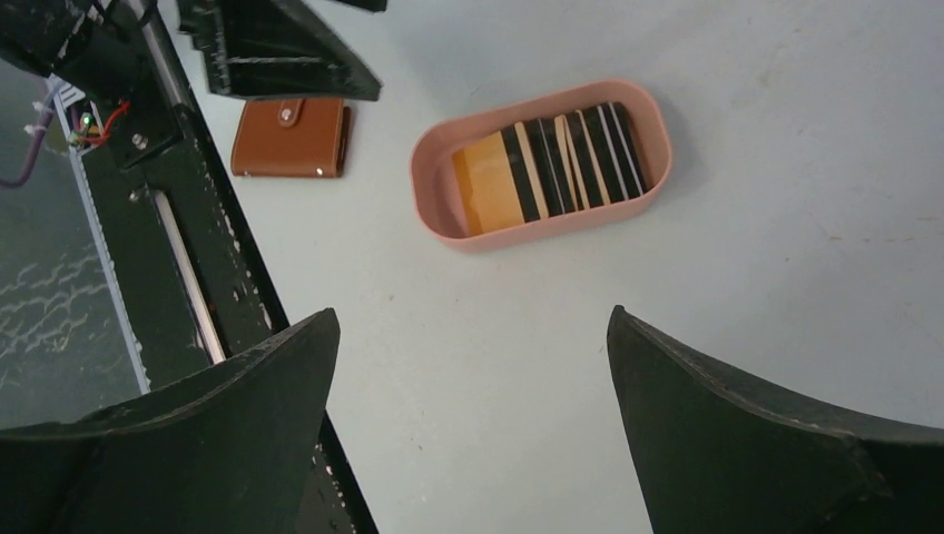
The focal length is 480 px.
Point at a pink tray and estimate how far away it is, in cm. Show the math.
Pixel: (456, 132)
Opposite edges: (415, 199), (667, 136)
Apparent size = √((667 − 415)² + (199 − 136)²) = 260 px
Physical size ≈ 19.2 cm
Depth = focal length × physical size / apparent size = 480 × 19.2 / 260 = 35.4 cm
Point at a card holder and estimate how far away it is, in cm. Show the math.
Pixel: (293, 134)
Opposite edges: (236, 137), (348, 137)
Apparent size = 348 − 236 = 112 px
Physical size ≈ 10.6 cm
Depth = focal length × physical size / apparent size = 480 × 10.6 / 112 = 45.4 cm
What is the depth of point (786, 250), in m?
0.35
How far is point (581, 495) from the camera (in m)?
0.33
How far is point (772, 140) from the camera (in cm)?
36.7
